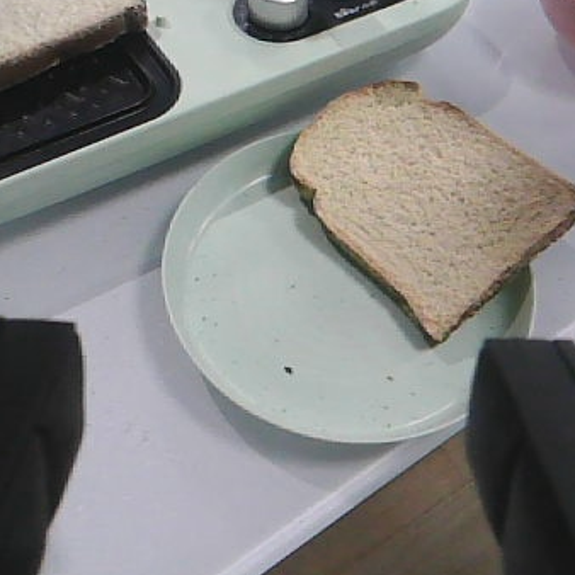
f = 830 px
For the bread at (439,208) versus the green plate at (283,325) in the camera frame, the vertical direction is up.
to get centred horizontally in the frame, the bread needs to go left.
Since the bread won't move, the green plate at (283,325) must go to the right in the image to meet it.
